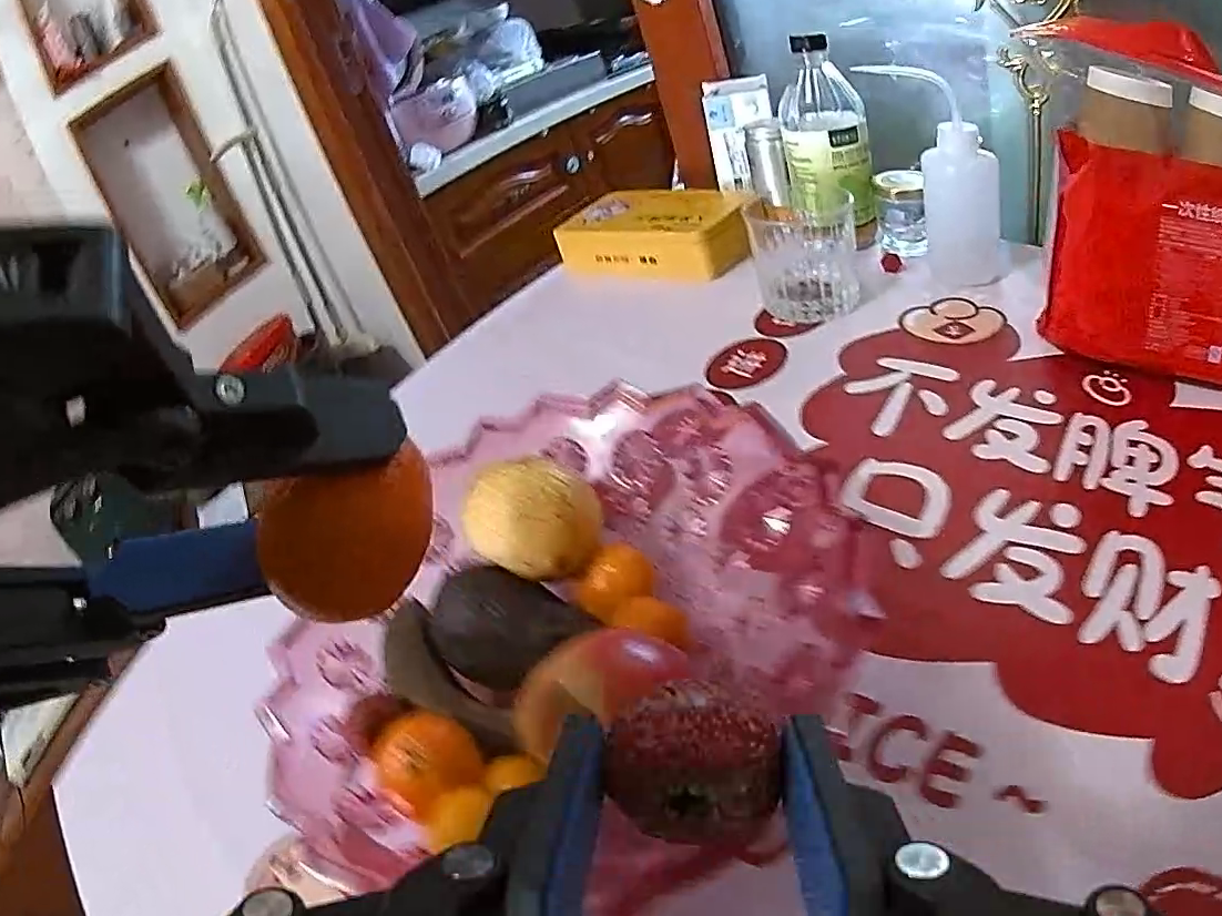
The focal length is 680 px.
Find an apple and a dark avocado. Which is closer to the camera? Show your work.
Apple: at (606, 670), depth ≈ 22.8 cm
Dark avocado: at (495, 624), depth ≈ 29.2 cm
Depths: 22.8 < 29.2
Closer: apple
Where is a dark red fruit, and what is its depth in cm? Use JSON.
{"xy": [691, 764], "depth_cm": 11.1}
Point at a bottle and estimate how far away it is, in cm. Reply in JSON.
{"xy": [821, 109], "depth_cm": 46.9}
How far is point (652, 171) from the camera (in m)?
1.67
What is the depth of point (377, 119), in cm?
96.9
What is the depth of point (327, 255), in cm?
127.8
